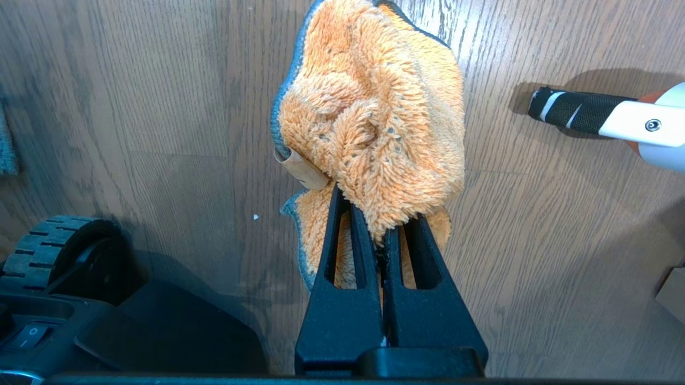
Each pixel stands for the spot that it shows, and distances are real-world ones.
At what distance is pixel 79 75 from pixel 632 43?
2.026 feet

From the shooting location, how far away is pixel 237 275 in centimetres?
50.0

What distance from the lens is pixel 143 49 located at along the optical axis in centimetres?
38.2

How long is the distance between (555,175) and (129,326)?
50.8 cm

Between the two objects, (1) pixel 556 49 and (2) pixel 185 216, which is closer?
(1) pixel 556 49

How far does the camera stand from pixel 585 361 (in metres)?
0.56

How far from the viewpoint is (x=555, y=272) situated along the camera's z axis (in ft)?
1.60

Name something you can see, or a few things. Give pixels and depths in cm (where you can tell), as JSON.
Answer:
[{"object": "black-and-white handle", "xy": [584, 109], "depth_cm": 30.8}, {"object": "cloth", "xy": [374, 107]}]

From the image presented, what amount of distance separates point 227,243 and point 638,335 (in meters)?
0.64

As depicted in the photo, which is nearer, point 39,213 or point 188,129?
point 188,129

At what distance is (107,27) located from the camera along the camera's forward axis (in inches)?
14.72

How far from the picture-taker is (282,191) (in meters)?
0.45

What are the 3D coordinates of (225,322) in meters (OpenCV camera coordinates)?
(-0.173, 0.191, 0.503)

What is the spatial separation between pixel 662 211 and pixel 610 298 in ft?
0.48

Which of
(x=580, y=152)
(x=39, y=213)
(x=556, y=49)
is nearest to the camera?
(x=556, y=49)

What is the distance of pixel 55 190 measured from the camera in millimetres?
455

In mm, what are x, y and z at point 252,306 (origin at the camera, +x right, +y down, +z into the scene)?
(-139, 173, 522)

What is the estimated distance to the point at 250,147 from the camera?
0.42 m
